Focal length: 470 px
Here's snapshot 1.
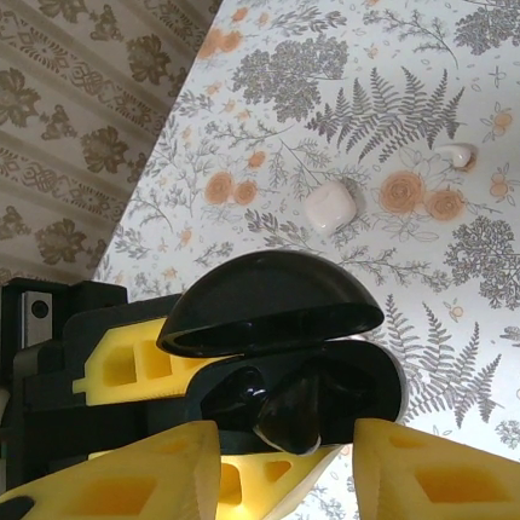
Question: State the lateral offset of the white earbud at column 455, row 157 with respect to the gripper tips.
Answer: Right by 148 millimeters.

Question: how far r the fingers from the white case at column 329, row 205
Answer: 352 millimeters.

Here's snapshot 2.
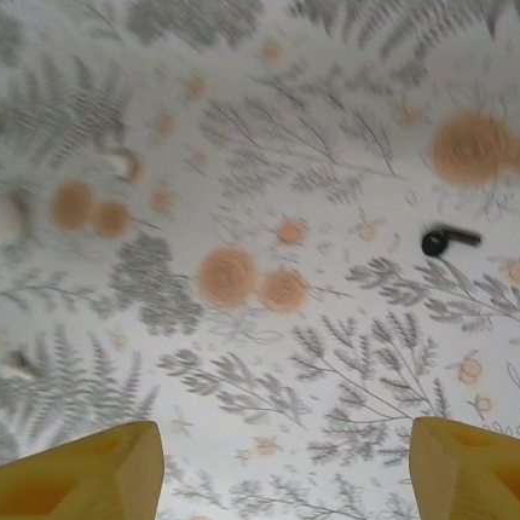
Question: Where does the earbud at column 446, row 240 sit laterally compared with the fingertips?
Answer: Right by 98 millimeters.

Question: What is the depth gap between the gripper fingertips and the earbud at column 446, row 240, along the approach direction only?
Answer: 185 millimeters.

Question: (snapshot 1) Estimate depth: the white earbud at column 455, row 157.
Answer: 394 millimeters.

